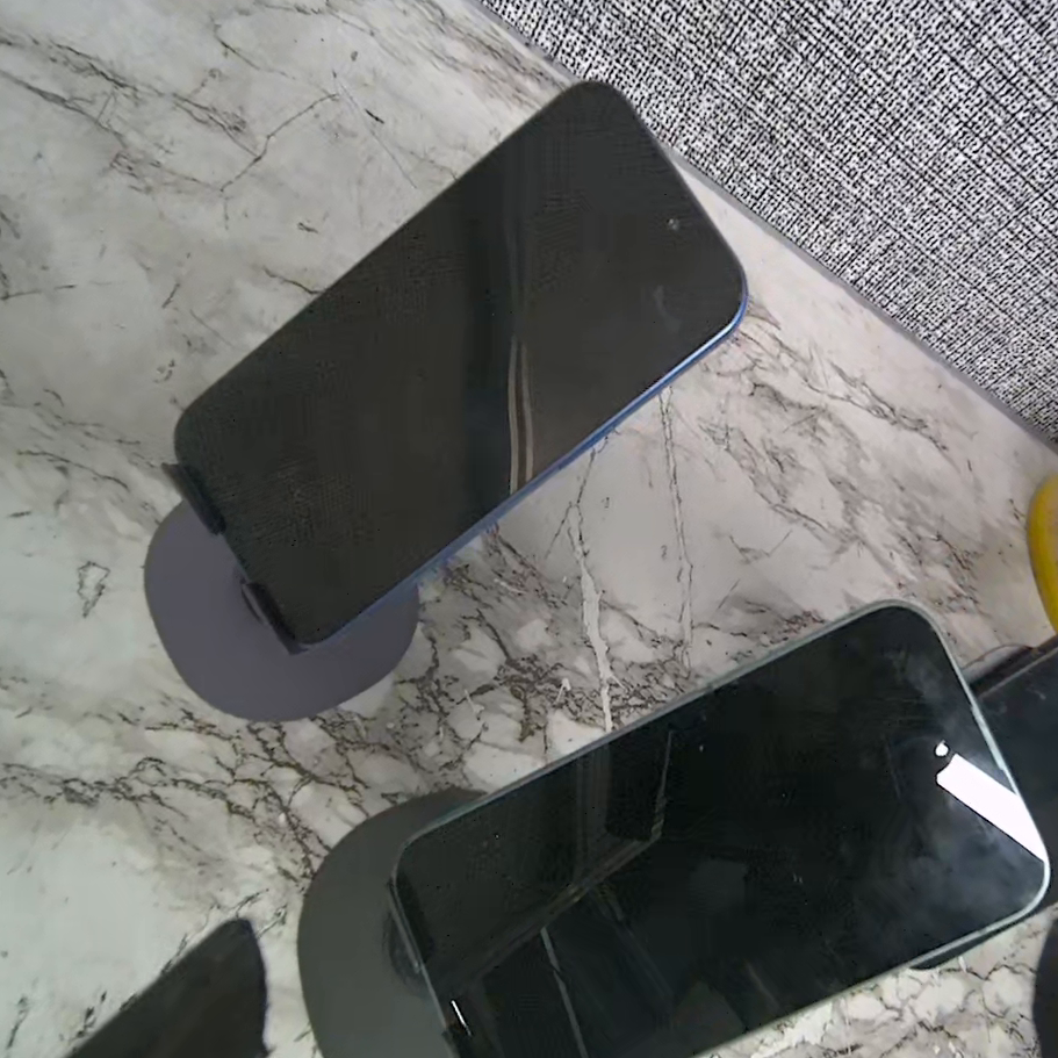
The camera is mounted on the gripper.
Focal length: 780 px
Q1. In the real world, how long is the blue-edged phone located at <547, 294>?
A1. 142 mm

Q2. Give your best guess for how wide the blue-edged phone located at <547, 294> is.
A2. 69 mm

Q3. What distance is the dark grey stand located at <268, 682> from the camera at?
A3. 249 mm

